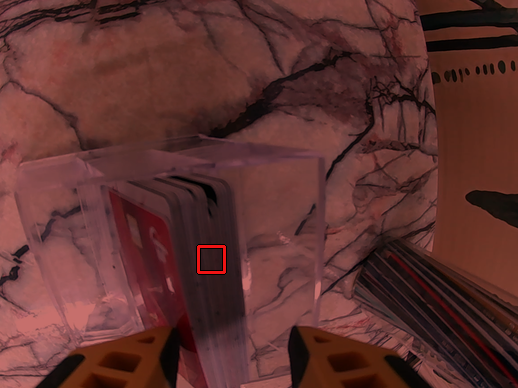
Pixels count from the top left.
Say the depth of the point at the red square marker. 81mm.
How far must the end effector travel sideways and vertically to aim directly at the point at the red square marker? Left: 10mm and up: 25mm.
